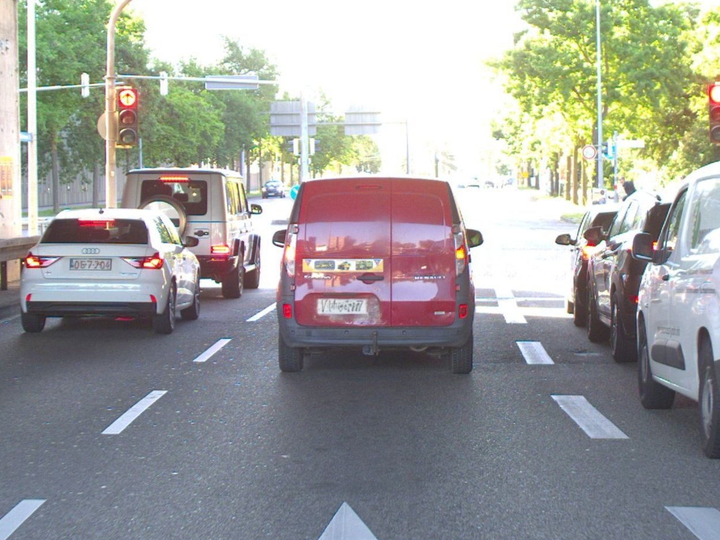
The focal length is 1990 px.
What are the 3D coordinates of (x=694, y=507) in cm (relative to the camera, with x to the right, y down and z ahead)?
(173, 122, 1038)

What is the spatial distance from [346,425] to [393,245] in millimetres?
3636

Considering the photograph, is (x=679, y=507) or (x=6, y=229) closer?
(x=679, y=507)

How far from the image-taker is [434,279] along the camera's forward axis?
685 inches

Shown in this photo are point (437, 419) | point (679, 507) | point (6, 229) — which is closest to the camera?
point (679, 507)

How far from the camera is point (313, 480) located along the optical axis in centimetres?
1116

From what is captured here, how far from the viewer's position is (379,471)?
11.7 metres

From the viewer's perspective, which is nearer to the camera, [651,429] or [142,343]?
[651,429]

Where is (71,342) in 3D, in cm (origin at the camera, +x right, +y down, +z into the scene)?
(-312, 78, 2150)

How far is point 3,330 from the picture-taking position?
23206 mm

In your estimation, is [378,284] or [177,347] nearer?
[378,284]

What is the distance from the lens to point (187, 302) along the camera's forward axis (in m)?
22.7

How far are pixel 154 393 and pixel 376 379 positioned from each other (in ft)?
7.74

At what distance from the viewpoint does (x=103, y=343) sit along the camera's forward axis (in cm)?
2198

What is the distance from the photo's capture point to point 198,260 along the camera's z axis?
23.8m

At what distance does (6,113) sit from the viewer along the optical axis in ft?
101

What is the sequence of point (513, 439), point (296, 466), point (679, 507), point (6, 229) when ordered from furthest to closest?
1. point (6, 229)
2. point (513, 439)
3. point (296, 466)
4. point (679, 507)

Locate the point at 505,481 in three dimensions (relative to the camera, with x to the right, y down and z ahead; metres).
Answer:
(0.82, 1.18, 11.26)

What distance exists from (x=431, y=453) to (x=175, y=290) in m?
10.1

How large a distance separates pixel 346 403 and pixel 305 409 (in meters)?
0.54

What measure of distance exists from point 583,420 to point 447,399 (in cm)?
173

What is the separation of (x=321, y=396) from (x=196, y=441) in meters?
3.33

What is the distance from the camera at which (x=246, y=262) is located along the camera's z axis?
29.4 metres
